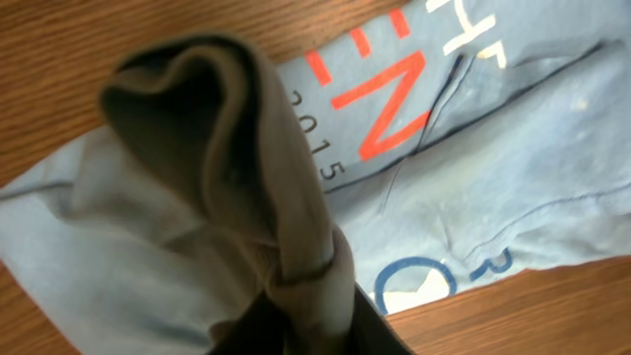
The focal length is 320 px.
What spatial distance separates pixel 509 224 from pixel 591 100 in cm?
8.5

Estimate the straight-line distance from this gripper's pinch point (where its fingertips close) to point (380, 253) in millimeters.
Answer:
128

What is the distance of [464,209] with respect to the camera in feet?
0.67

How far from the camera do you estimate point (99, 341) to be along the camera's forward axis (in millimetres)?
202

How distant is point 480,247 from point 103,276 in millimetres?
235

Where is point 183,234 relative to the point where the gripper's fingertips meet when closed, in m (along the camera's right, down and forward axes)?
(-0.073, -0.003, 0.082)

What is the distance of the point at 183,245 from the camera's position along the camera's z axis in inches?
7.03

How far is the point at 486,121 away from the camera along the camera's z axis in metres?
0.19

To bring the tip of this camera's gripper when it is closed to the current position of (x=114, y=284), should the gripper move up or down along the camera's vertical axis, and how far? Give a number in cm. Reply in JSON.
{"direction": "down", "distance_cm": 2.8}

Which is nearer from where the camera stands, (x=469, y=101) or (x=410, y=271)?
(x=469, y=101)

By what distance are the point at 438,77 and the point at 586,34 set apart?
0.299 feet

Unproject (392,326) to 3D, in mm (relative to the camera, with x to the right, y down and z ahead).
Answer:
(57, 112, 241)

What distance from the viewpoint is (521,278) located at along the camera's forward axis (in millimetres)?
240

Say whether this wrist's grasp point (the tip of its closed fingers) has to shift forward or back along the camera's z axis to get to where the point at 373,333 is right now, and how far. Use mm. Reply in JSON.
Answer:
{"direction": "back", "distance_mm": 33}

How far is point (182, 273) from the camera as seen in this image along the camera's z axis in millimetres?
184

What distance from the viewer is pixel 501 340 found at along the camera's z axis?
25.7 cm

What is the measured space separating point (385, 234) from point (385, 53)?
0.11 meters

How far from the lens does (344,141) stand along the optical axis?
191 millimetres

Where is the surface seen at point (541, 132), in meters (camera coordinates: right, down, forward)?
(0.132, -0.027, 0.187)

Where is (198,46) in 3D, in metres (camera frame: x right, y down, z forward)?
(-0.060, -0.067, 0.162)

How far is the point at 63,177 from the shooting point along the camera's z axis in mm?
173

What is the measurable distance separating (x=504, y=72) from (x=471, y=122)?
34 mm

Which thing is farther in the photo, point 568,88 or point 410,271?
point 410,271

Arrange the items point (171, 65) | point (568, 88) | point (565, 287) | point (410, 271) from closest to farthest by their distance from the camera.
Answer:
point (171, 65)
point (568, 88)
point (410, 271)
point (565, 287)

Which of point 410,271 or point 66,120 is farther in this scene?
point 410,271

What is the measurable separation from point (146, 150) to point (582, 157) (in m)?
0.24

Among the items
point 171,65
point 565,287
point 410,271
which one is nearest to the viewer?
point 171,65
